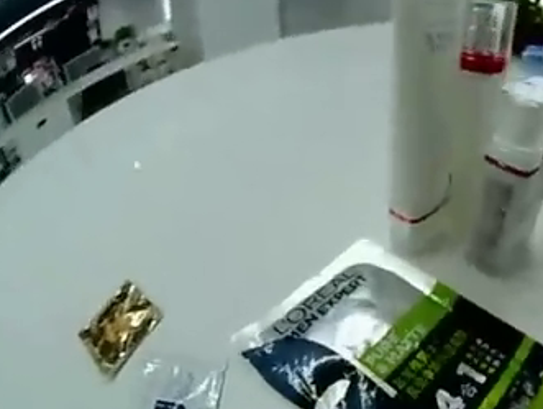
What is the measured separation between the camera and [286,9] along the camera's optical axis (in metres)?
3.096

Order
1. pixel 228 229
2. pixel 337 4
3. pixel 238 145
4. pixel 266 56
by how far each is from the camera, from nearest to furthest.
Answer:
pixel 228 229
pixel 238 145
pixel 266 56
pixel 337 4

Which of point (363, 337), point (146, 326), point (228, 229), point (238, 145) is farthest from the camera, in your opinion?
point (238, 145)

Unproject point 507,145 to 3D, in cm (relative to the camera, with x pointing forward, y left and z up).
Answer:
(14.3, -11.3, 3.5)

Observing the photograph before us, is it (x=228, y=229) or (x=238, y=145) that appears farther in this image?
(x=238, y=145)

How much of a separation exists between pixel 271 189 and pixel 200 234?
76 millimetres

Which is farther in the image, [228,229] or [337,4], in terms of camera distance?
[337,4]

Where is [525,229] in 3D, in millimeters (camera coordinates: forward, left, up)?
(174, -156, -10)

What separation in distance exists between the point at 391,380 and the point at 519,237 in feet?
0.394

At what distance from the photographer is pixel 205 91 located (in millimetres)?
686

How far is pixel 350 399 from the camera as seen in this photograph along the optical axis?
0.148 m

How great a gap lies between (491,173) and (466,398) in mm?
119

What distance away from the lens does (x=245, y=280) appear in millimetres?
238

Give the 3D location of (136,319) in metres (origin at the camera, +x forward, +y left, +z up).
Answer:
(0.234, 0.105, -0.074)

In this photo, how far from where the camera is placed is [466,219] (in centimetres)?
22.3

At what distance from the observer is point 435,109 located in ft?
0.524

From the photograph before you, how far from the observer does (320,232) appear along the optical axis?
10.17 inches

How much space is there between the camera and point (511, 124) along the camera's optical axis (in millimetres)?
137

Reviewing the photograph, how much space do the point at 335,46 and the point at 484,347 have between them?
33.91 inches

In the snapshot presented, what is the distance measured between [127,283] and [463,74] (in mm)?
283

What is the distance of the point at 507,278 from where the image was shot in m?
0.182

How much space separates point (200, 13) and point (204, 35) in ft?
0.578
